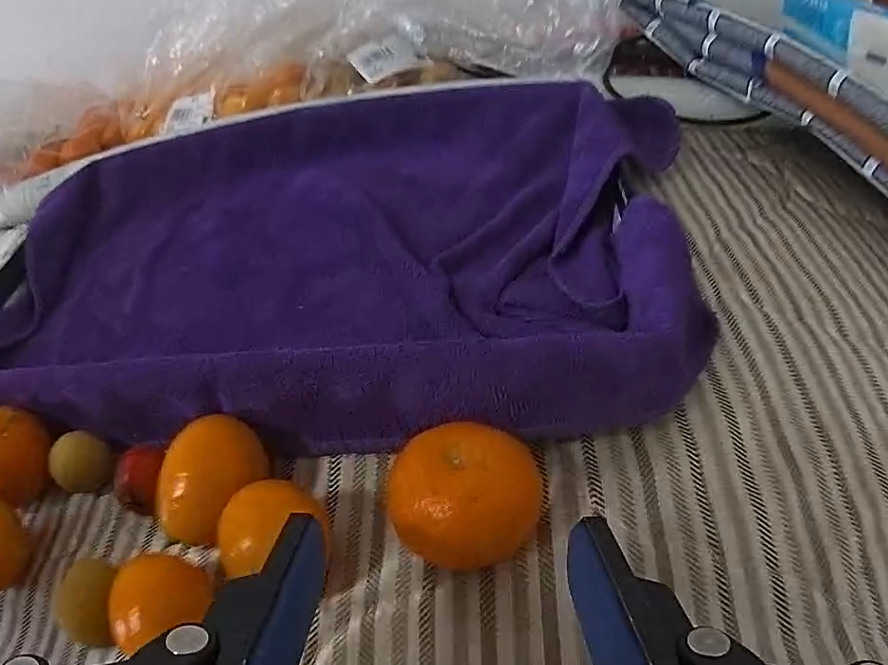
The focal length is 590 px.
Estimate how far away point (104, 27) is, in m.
0.398
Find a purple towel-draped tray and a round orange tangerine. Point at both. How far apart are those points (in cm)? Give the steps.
Purple towel-draped tray: at (319, 275), depth ≈ 24.0 cm
Round orange tangerine: at (463, 493), depth ≈ 14.0 cm
Gap in the image plane ≈ 9.2 cm
Depth gap = 24.0 - 14.0 = 10.0 cm
Distance = √(gap in the image plane² + depth gap²) = √(9.2² + 10.0²) = 13.6 cm
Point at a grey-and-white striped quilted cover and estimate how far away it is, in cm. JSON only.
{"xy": [858, 454], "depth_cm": 15.2}
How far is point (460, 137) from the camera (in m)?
0.292
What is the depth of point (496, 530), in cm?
13.9
